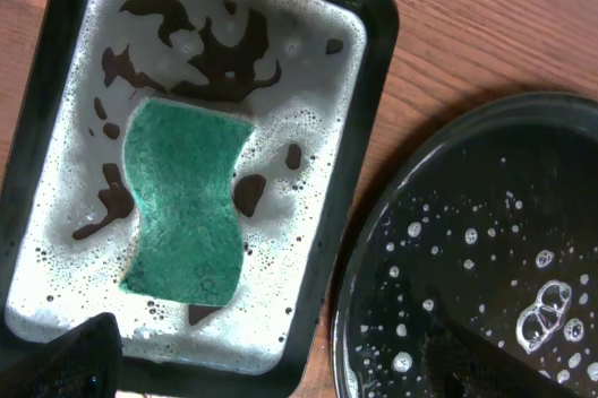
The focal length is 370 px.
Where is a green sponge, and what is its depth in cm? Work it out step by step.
Position in the image: (186, 139)
Edge pixels: (176, 300), (191, 106)
Size in the image = sqrt((191 - 176)**2 + (300 - 106)**2) = 195 px
Real size ~ 11.4 cm
Depth = focal length * real size / size in the image = 370 * 11.4 / 195 = 21.6 cm
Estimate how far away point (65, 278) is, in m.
0.220
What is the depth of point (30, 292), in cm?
21.5
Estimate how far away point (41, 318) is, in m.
0.218
